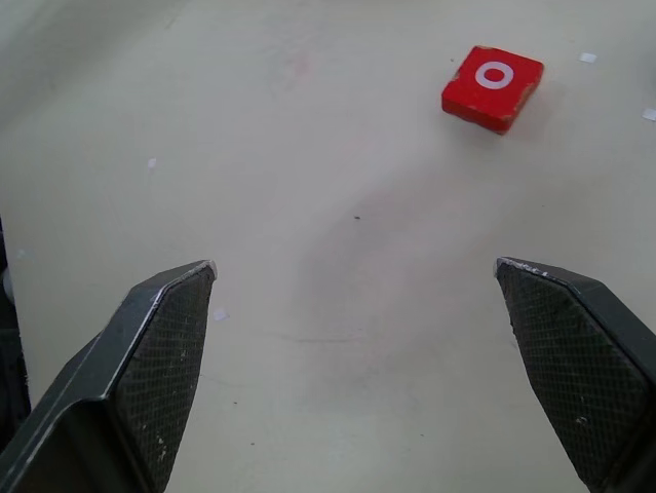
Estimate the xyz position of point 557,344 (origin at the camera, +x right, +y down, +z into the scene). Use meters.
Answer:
(0.044, 0.019, 0.077)

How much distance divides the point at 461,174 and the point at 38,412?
0.152 metres

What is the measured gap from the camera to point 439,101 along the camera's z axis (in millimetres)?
176

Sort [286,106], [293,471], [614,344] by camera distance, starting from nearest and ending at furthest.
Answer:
[614,344], [293,471], [286,106]

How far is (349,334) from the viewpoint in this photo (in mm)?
154

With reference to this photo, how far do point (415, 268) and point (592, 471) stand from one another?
9.2 centimetres

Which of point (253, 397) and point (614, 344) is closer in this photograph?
point (614, 344)

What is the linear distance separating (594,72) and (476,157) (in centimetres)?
5.6

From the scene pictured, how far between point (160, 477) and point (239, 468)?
0.302ft

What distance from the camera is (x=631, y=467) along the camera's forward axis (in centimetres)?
6.1

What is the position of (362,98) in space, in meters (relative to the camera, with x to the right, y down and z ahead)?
(0.016, -0.069, 0.189)

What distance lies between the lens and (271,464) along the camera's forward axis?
14.5 centimetres

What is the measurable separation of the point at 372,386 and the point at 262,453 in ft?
0.157

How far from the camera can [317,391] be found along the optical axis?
15.0 cm

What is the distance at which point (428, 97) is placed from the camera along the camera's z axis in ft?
0.583

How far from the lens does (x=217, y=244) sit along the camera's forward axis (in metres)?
0.186

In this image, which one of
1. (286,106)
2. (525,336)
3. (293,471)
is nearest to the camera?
(525,336)

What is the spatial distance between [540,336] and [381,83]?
0.467 ft

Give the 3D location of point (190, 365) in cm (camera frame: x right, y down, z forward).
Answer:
(-2.8, 2.4, 8.2)

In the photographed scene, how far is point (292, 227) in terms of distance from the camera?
17.8 centimetres

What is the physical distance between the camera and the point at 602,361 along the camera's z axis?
2.56 inches

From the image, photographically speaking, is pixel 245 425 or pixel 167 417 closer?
pixel 167 417

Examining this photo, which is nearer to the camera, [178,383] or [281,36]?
[178,383]
